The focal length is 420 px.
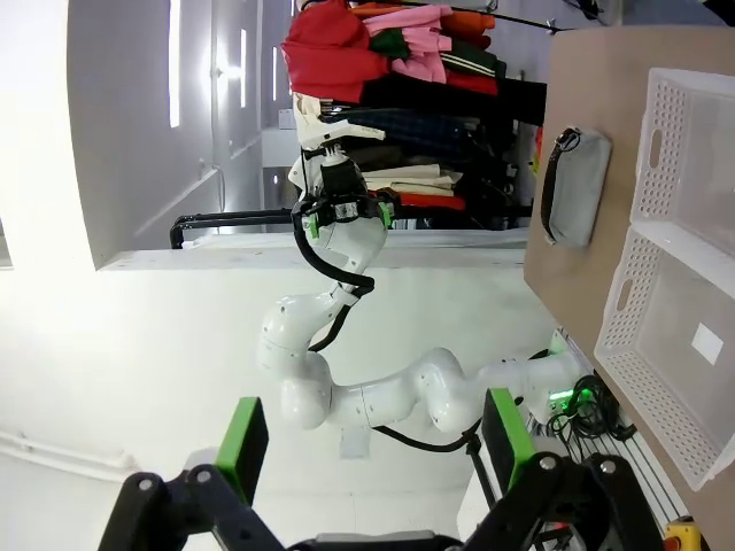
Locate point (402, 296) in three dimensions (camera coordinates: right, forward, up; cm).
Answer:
(15.1, 192.7, -6.6)

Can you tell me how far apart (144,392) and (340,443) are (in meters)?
1.228

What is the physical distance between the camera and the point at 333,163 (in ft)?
1.997

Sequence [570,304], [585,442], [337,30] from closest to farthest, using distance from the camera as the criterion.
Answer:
[570,304] < [585,442] < [337,30]

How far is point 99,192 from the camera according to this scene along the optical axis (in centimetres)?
184.3

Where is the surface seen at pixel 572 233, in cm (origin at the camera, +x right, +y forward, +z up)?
(36.6, 69.1, 8.8)

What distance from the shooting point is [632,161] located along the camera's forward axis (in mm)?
549

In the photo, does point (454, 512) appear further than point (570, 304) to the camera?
Yes

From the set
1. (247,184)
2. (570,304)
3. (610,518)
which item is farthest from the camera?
(247,184)

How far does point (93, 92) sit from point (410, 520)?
3147 millimetres

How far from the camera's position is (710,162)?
1.251 ft

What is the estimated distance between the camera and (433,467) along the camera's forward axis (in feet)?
8.204

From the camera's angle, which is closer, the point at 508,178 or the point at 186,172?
the point at 508,178

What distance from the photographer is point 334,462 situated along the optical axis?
2433 millimetres

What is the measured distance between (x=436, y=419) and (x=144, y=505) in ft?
2.769

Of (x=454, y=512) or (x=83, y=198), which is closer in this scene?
(x=83, y=198)

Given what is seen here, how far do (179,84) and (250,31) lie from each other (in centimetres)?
263.7

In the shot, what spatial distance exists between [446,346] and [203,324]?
1.221m

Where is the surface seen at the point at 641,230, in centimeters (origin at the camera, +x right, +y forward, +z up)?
(35.0, 45.7, 6.7)

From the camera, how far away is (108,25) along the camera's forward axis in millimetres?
1602

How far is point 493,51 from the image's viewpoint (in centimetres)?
285.6

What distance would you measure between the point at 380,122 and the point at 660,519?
1.663 meters

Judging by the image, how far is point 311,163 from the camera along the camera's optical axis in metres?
0.623
